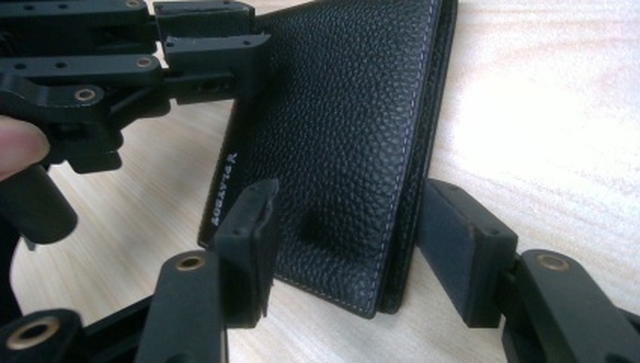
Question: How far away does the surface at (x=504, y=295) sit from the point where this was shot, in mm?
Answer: Approximately 66 millimeters

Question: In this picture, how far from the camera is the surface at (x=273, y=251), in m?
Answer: Approximately 0.085 meters

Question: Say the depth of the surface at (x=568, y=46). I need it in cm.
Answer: Approximately 9.9 centimeters

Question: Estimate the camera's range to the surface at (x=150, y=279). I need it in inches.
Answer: Approximately 7.1 inches

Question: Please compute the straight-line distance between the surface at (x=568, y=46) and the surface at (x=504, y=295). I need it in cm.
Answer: Approximately 8.2 centimeters

